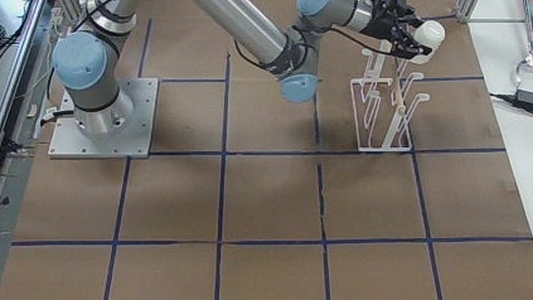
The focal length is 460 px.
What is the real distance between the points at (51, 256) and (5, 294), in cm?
11.6
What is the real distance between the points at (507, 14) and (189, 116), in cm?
109.6
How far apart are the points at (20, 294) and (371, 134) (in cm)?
89.2
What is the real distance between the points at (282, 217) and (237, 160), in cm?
19.2
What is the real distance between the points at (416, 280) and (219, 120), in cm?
62.6
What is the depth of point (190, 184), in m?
1.141
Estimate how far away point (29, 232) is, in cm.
107.5
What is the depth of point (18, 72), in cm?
219.6
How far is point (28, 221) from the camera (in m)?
1.088
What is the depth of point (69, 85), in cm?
104.6
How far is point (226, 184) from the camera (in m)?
1.141
